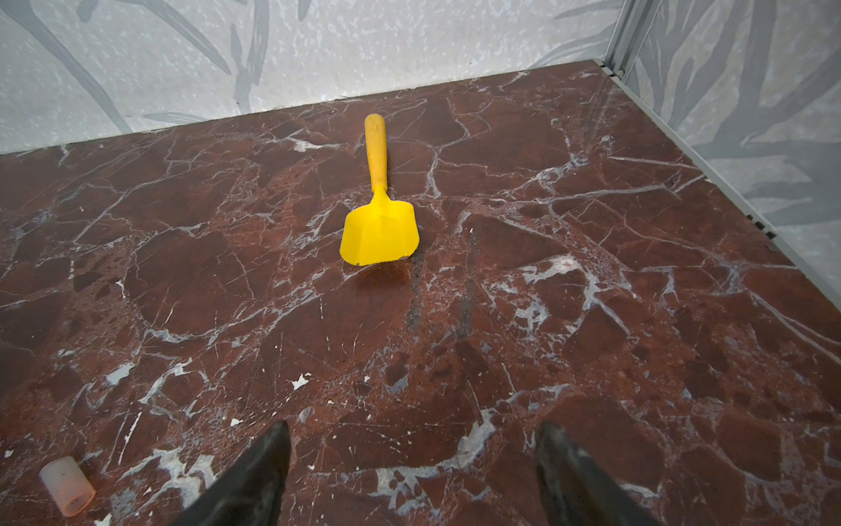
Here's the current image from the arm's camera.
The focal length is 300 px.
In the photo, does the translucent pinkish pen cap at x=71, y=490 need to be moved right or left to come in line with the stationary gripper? right
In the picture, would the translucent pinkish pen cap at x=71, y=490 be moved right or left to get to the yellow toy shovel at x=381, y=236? right
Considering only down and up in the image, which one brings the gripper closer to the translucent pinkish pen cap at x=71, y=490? down
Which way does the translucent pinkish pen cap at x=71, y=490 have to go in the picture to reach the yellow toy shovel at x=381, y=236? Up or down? up
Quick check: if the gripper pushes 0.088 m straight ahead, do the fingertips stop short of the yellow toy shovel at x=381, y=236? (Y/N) Y
